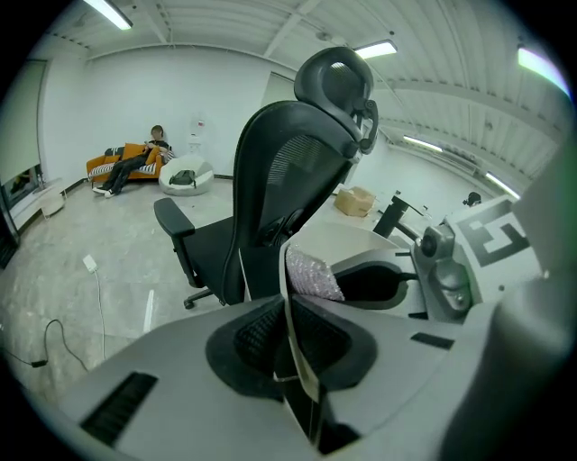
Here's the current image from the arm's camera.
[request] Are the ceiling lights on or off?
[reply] The ceiling lights are on.
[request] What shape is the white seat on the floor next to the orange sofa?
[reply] It is rounded, like a bean bag.
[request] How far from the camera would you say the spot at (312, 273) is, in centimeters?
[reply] Around 10.3 centimetres.
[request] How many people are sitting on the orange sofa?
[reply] One person.
